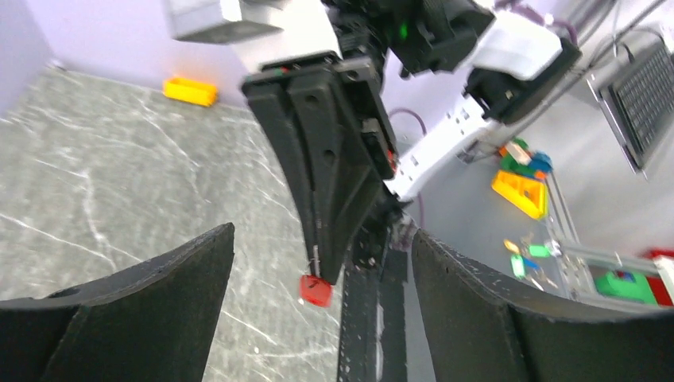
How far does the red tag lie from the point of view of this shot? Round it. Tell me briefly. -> Close to 9 inches.
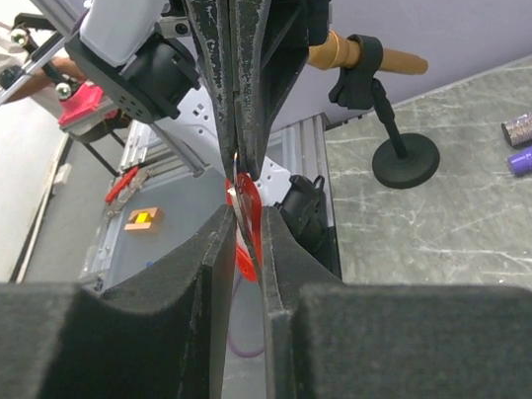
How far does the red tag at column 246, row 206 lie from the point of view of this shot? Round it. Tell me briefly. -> Close to 6 inches.
